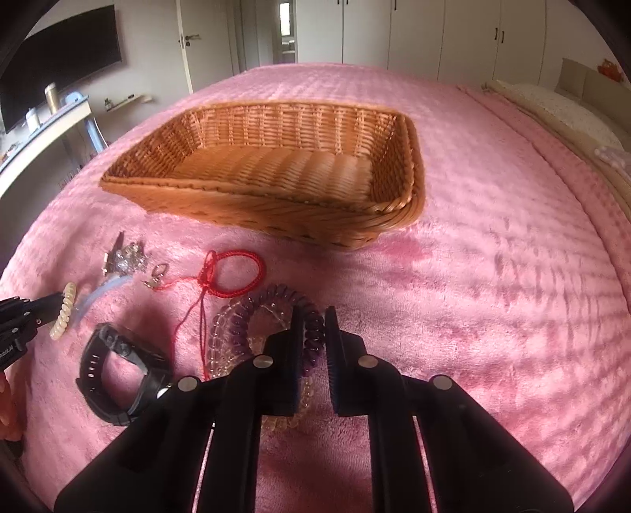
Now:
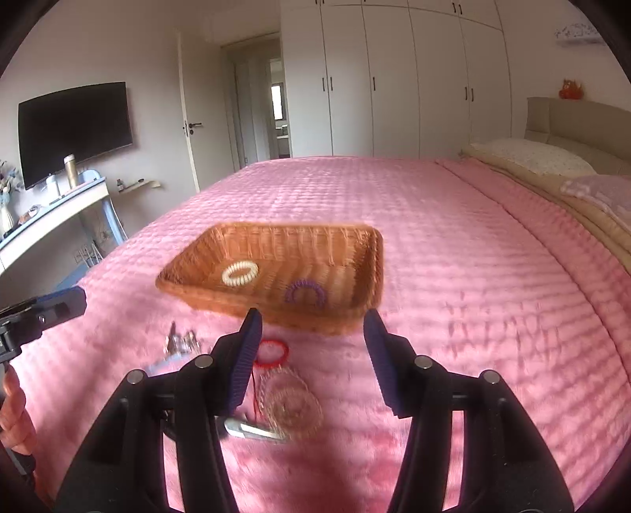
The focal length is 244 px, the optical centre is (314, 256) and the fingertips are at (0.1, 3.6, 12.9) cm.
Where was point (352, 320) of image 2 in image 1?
[369, 223]
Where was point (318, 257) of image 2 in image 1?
[321, 143]
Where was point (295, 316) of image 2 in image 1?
[281, 212]
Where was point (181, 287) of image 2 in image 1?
[125, 178]
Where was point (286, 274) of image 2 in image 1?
[274, 159]
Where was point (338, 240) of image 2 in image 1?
[350, 123]
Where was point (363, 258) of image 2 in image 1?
[383, 148]
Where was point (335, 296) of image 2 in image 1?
[342, 189]
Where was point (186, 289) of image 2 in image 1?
[130, 179]
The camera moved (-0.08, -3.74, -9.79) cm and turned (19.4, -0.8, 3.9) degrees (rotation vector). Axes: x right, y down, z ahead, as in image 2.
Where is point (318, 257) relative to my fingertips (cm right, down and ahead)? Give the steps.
In image 1: (321, 143)
Lens distortion: too large to triangulate
Estimated depth ≈ 38.5 cm
Right of the camera = (x - centre x) * depth / focal length = (318 - 314) * 38.5 / 244 = 0.6 cm
Down from the camera = (y - centre y) * depth / focal length = (257 - 256) * 38.5 / 244 = 0.2 cm
From the fingertips = (right, down, depth) - fingertips = (0.6, 0.2, 38.5) - (0.1, 3.6, 12.9) = (0.5, -3.4, 25.6) cm
Between the fingers? no
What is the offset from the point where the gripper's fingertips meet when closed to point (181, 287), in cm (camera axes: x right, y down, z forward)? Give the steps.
In image 1: (125, 178)
Lens distortion: too large to triangulate
Estimated depth ≈ 26.4 cm
Right of the camera ≈ -16.2 cm
Down from the camera ≈ 3.7 cm
From the fingertips = (right, down, depth) - fingertips = (-16.2, 3.7, 26.4) - (0.1, 3.6, 12.9) = (-16.3, 0.1, 13.5) cm
Between the fingers? no
